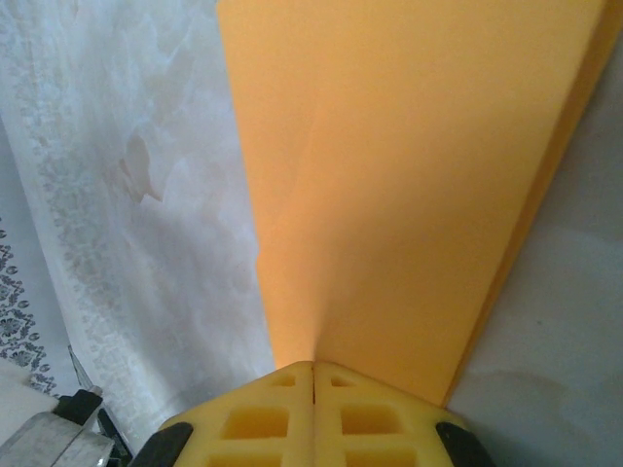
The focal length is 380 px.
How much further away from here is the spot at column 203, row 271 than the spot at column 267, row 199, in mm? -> Roughly 41 millimeters farther from the camera.
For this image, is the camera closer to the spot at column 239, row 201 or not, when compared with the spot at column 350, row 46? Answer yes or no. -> no
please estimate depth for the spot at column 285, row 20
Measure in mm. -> Roughly 71 millimeters from the viewpoint.
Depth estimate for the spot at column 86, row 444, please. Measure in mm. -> The depth is 105 millimeters.
